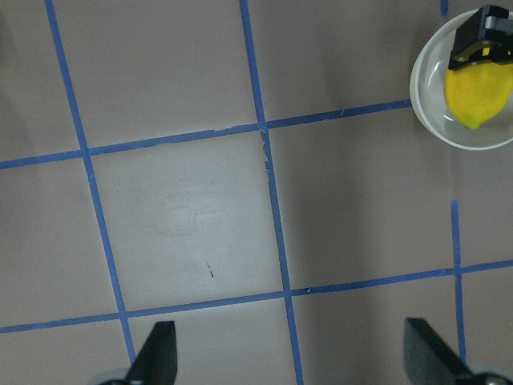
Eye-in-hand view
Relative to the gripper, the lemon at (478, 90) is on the right.
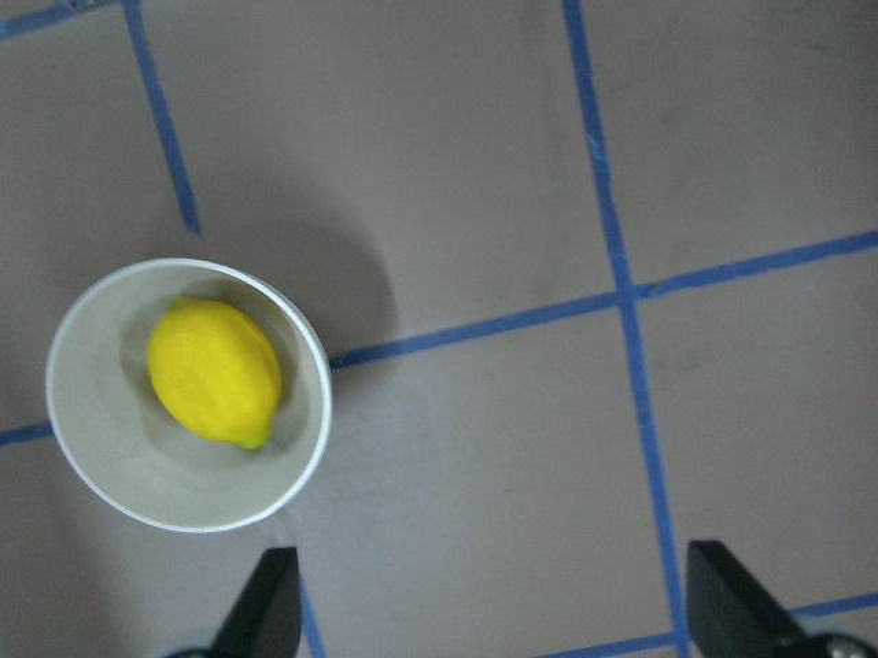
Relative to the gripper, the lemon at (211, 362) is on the left.
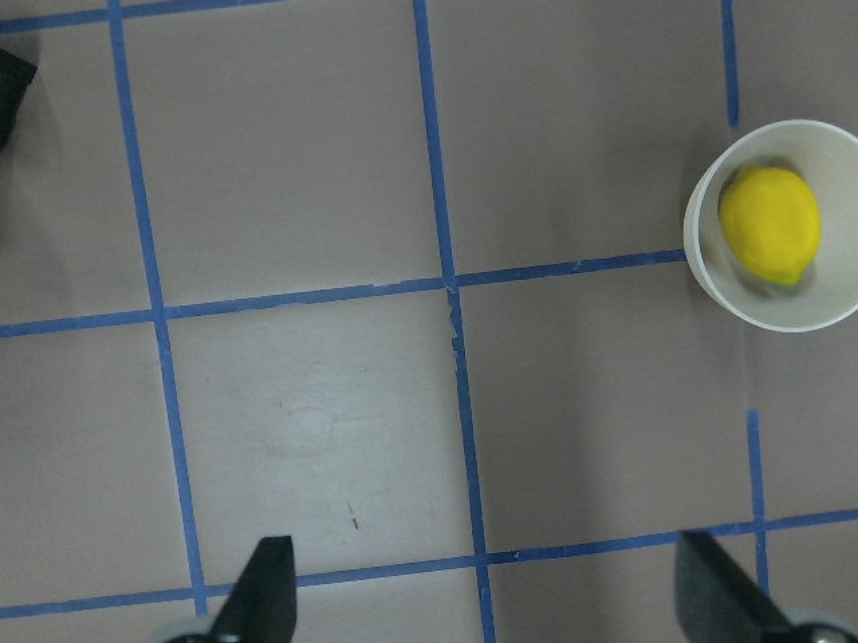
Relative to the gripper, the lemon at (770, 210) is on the right.
